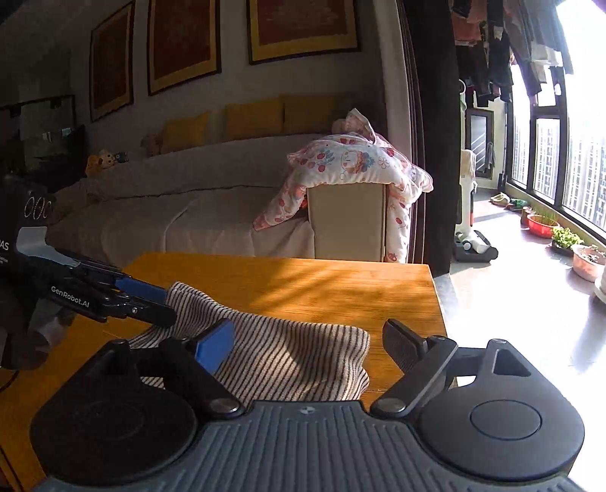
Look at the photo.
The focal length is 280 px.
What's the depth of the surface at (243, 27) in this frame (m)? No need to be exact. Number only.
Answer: 1.3
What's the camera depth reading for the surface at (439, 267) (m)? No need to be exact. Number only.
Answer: 1.4
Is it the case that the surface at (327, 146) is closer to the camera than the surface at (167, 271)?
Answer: no
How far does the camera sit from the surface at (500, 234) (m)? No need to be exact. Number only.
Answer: 1.9
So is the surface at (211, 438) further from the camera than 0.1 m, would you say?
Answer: no
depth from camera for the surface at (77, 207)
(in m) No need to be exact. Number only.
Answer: 1.7
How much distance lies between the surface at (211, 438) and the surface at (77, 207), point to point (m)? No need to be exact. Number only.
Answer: 2.5
